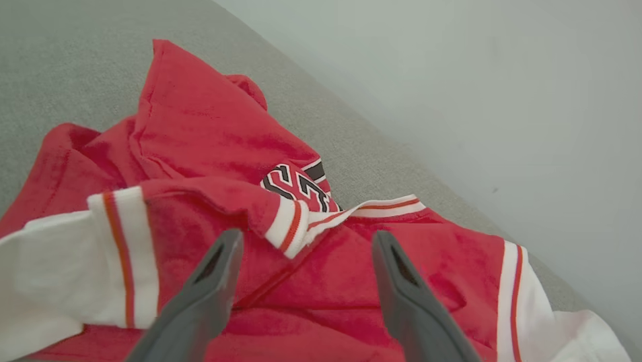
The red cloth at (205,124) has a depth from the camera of 23.9 centimeters.
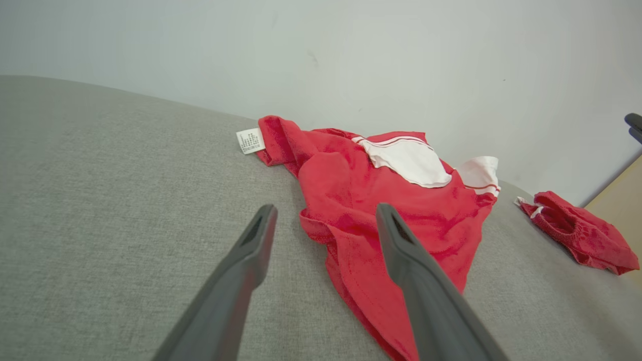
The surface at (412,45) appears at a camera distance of 55.8 centimeters.
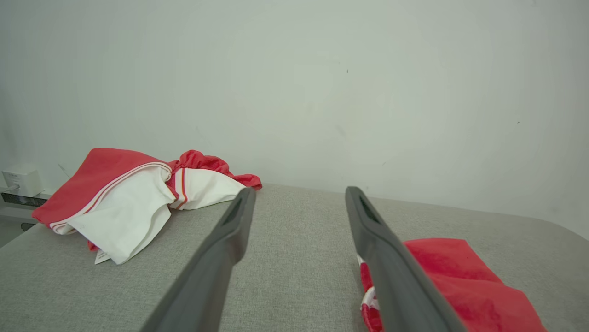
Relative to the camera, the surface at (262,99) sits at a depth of 58.9 centimeters.
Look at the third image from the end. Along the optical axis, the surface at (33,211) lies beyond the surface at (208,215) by 2.8 centimeters.
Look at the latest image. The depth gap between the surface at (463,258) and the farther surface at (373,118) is 36.9 centimeters.
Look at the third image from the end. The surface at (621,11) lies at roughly 35.0 centimeters from the camera.
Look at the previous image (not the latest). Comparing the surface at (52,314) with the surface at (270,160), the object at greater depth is the surface at (270,160).
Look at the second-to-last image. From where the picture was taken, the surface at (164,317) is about 13.0 centimeters away.
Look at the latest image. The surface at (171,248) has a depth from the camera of 25.1 centimeters.
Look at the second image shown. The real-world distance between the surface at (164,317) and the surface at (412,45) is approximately 64.5 centimeters.
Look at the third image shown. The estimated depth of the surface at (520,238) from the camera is 37.4 centimeters.
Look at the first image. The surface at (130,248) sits 13.8 centimeters from the camera.
